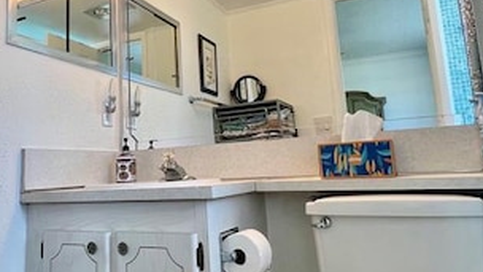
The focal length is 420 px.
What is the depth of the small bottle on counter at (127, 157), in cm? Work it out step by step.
Endpoints: (126, 137), (126, 182)
Actual span ≈ 19.9 cm
Span in the image = 182 - 137 = 45 px
Distance from the camera = focal length × actual span / span in the image = 420 × 19.9 / 45 = 185.7 cm
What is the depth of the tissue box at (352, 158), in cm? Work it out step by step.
Endpoints: (318, 163), (395, 158)
Actual span ≈ 26.9 cm
Span in the image = √((395 - 318)² + (163 - 158)²) = 77 px
Distance from the camera = focal length × actual span / span in the image = 420 × 26.9 / 77 = 146.7 cm
